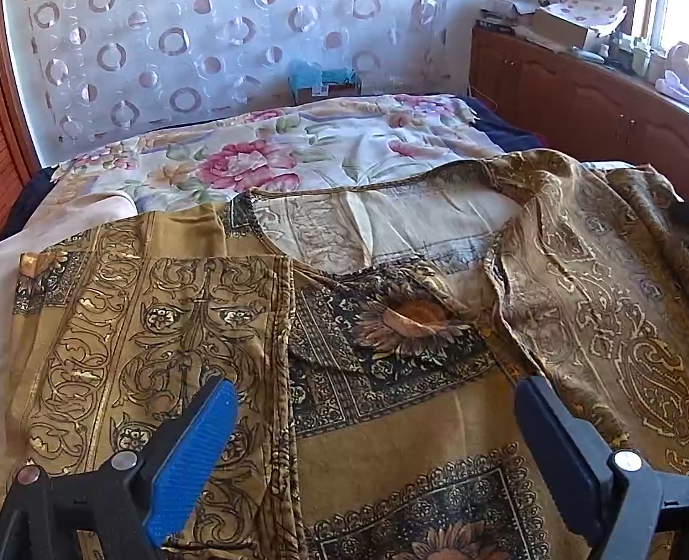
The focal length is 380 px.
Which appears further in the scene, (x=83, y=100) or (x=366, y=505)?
(x=83, y=100)

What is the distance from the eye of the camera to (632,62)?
3.633 ft

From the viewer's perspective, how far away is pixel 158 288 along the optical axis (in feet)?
0.672

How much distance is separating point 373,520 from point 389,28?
2.000 m

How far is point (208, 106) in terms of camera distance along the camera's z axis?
1.659 metres

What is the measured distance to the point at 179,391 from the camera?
0.163 m

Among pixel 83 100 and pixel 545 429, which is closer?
pixel 545 429

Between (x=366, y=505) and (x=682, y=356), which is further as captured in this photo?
(x=682, y=356)

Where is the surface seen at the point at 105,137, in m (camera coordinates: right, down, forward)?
(-1.233, -0.722, 1.578)

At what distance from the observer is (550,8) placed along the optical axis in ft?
4.165

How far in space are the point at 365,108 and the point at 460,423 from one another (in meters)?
1.107

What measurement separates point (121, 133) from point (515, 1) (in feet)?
6.923

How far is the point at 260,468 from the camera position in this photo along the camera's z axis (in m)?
0.140

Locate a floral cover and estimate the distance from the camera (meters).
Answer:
(285, 156), 0.883 meters

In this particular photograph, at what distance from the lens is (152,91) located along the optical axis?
1.519m

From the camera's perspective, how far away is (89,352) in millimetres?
163

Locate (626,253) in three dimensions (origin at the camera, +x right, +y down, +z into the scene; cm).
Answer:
(21.3, -2.1, 23.2)

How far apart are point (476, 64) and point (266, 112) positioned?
135.0 cm
